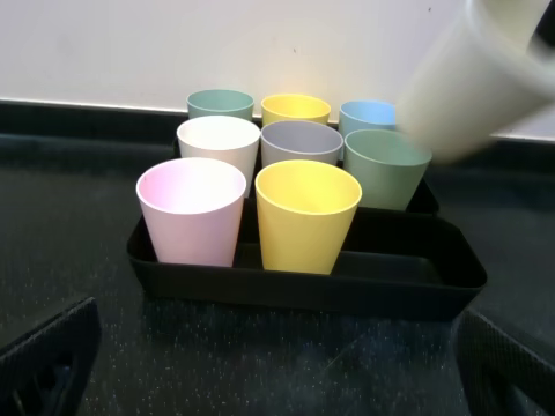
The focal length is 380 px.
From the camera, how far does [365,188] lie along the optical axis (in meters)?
0.341

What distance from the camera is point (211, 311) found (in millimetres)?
284

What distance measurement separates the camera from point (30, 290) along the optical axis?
11.10 inches

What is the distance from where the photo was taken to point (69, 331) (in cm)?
8.3

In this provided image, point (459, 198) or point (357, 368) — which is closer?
point (357, 368)

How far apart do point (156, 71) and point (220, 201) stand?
0.898 feet

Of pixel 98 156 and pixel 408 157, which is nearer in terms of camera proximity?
pixel 408 157

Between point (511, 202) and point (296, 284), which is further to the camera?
point (511, 202)

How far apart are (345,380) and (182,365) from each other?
0.355 ft

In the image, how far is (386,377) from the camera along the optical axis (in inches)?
9.98

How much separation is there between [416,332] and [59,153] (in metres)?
0.452

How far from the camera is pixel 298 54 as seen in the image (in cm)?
47.0

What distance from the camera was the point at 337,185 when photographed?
0.944 ft

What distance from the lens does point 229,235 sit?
0.261 metres

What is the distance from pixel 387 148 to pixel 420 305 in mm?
158

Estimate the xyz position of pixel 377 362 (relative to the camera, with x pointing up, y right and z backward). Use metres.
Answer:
(-0.107, 0.069, -0.262)

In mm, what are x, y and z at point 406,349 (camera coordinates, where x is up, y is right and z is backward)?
(-102, 93, -274)
